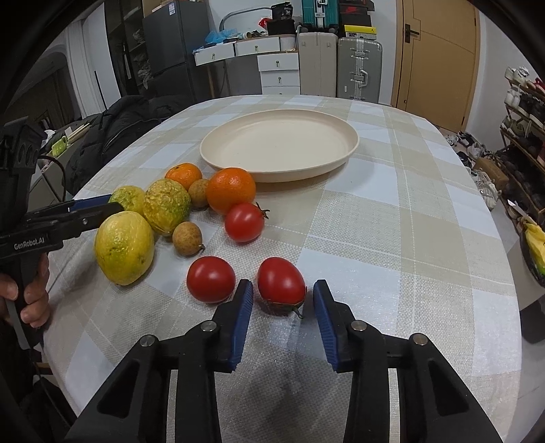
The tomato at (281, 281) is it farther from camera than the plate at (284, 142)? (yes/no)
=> no
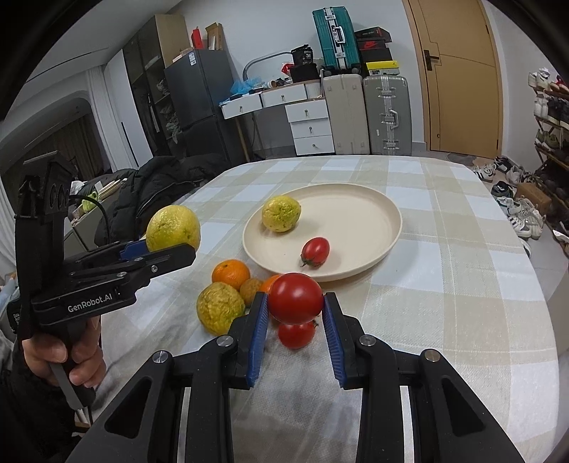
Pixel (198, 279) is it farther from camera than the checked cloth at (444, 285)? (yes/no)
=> yes
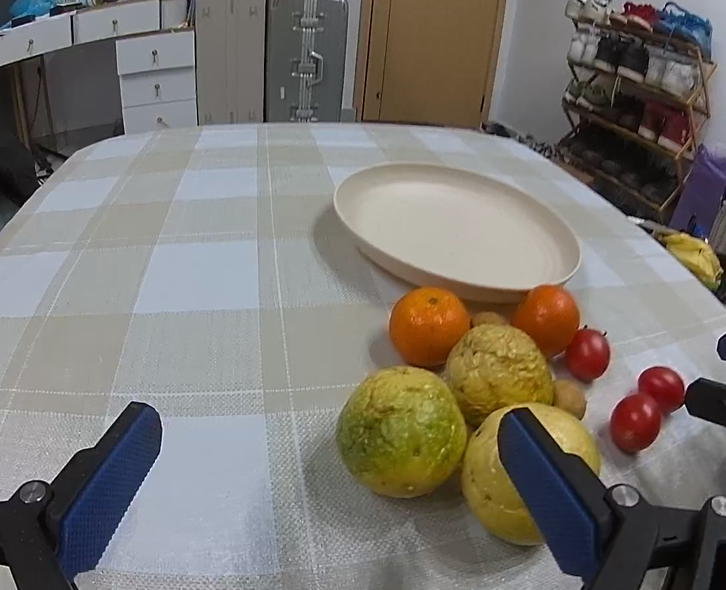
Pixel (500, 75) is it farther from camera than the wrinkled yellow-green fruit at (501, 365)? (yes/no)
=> yes
